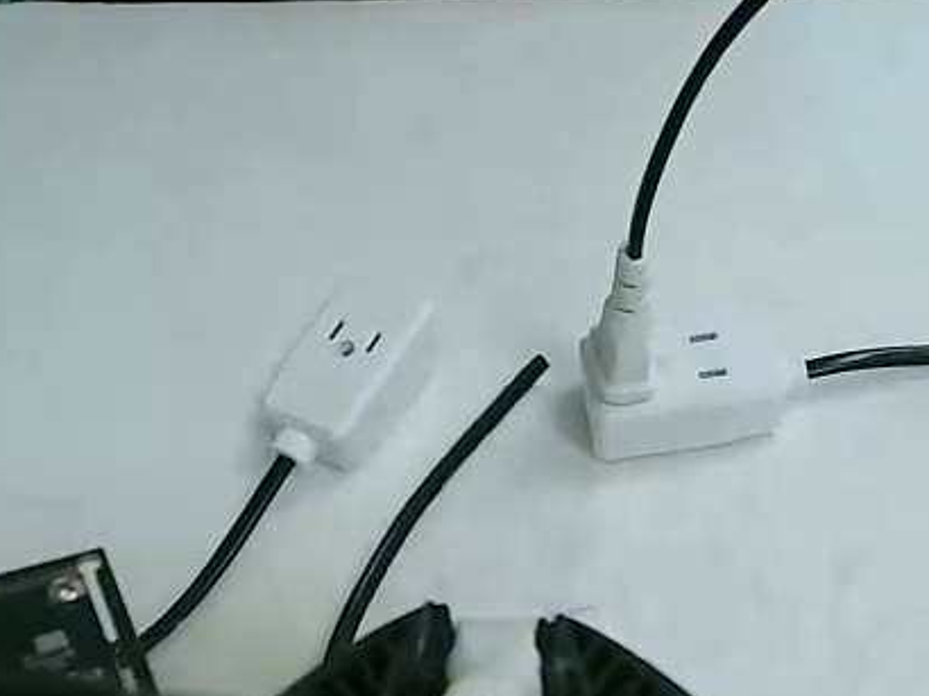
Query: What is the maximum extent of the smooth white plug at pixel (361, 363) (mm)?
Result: About 52 millimetres
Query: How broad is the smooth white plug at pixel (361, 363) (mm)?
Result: About 34 millimetres
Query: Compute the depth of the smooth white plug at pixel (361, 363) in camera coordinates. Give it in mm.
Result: About 270 millimetres
